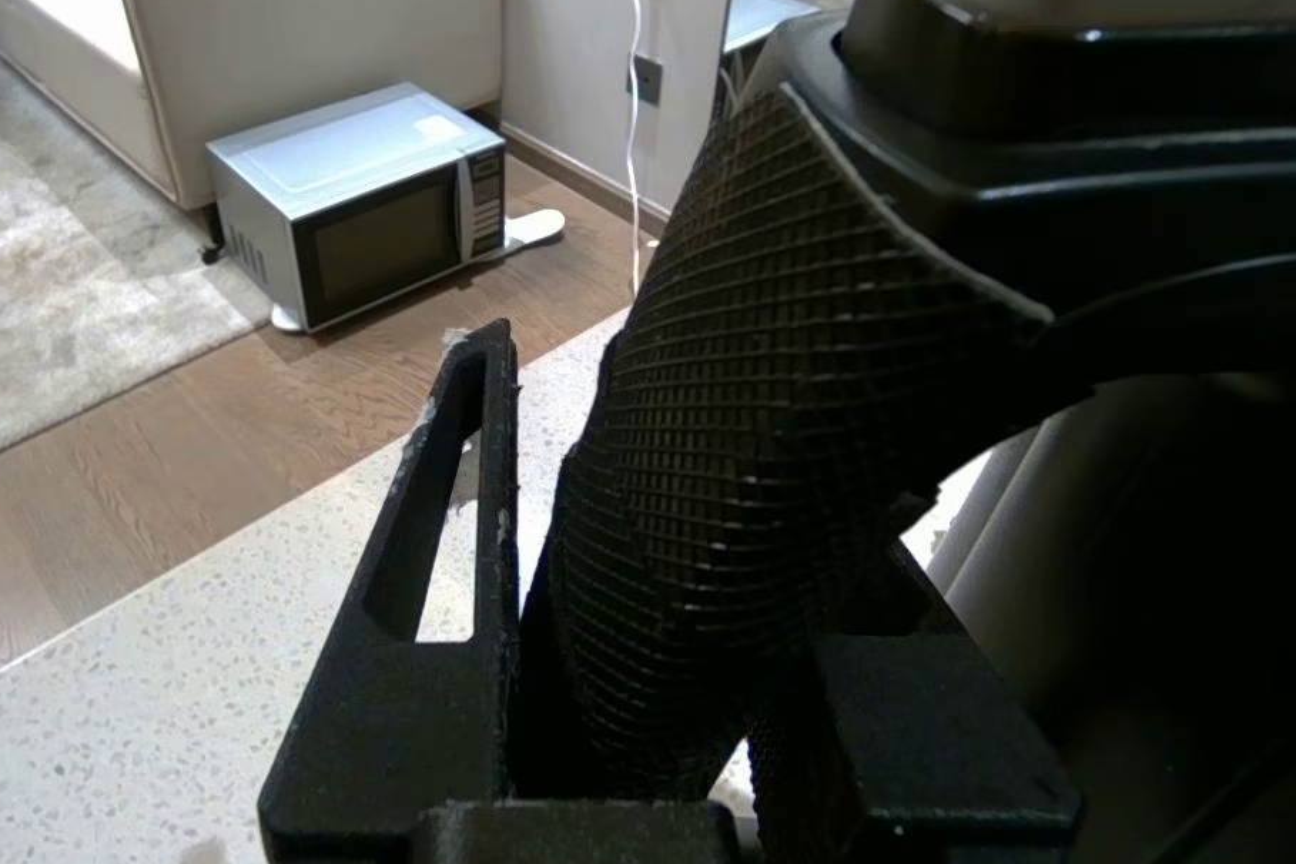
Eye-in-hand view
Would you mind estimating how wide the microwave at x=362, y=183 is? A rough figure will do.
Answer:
around 39 centimeters
